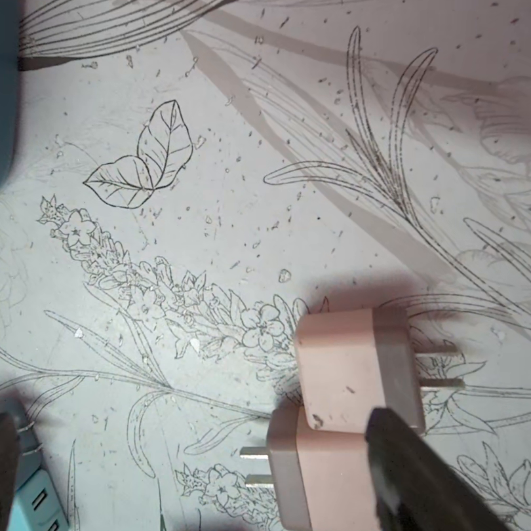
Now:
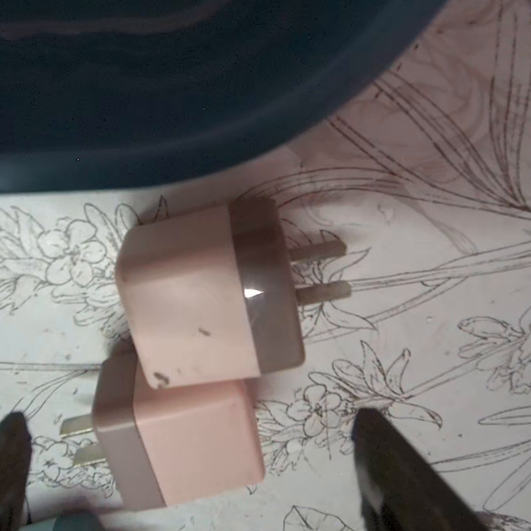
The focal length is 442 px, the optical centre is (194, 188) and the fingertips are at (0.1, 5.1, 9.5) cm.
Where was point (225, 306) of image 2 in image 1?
[366, 374]
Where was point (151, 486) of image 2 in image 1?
[303, 511]
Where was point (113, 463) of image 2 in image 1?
[277, 484]
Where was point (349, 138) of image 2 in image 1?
[464, 274]
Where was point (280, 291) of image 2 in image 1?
[406, 371]
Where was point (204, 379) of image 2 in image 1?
[348, 428]
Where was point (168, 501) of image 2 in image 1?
[314, 528]
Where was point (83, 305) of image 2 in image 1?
[264, 366]
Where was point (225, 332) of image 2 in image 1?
[365, 393]
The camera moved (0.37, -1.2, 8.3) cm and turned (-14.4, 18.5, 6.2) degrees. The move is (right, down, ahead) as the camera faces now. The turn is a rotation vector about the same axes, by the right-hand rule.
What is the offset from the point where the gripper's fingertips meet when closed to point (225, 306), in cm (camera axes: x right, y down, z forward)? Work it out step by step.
Match in image 1: (366, 374)
Lens distortion: small, but non-square pixels can throw off triangulation
Depth by eye ≈ 11.4 cm
Right of the camera = (x − centre x) × depth ÷ focal length = (225 − 194) × 11.4 ÷ 442 = 0.8 cm
Down from the camera = (y − centre y) × depth ÷ focal length = (306 − 188) × 11.4 ÷ 442 = 3.0 cm
From the fingertips = (right, down, depth) − fingertips = (0.8, 3.0, 11.4) − (0.1, 5.1, 9.5) = (0.7, -2.1, 1.9) cm
Between the fingers? no
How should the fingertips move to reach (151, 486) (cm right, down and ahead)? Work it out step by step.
Match in image 1: (303, 511)
Lens distortion: small
Corrected for the turn = (303, 511) rotated by (14.4, -18.5, -6.2) degrees = (177, 353)
Disparity in y = 353 − 486 = -133 px
Pixels from centre = 353 − 188 = 165 px
Depth = (focal length × move down − pixels from centre × move ahead) ÷ disparity = (442 × (-1.2) − 165 × 8.3) ÷ (-133) = (-530.4 − 1369.5) ÷ (-133) = -1899.9 ÷ (-133) = 14.3 cm
Right of the camera ≈ -1.4 cm
Down from the camera ≈ 9.0 cm
From the fingertips = (right, down, depth) − fingertips = (-1.4, 9.0, 14.3) − (0.1, 5.1, 9.5) = (-1.5, 3.9, 4.8) cm
Between the fingers? no
